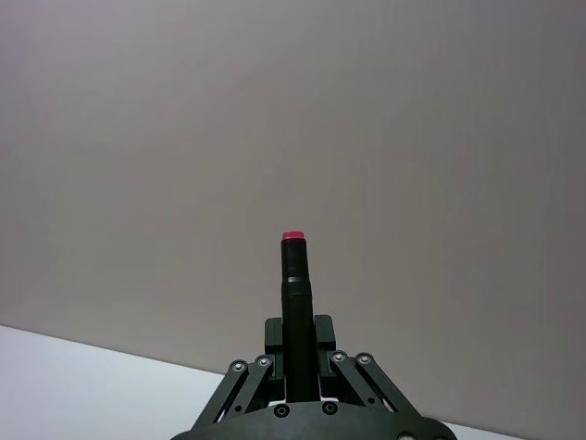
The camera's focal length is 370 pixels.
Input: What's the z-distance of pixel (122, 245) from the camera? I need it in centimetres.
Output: 54.6 cm
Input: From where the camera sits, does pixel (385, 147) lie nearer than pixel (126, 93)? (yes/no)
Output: yes
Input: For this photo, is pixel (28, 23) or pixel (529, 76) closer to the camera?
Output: pixel (529, 76)
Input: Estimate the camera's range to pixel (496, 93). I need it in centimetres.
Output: 31.3 cm
